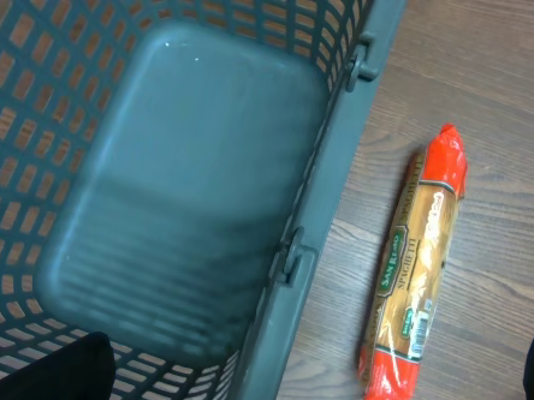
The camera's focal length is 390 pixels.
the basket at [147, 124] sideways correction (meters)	0.189 to the left
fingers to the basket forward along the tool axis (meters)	0.371
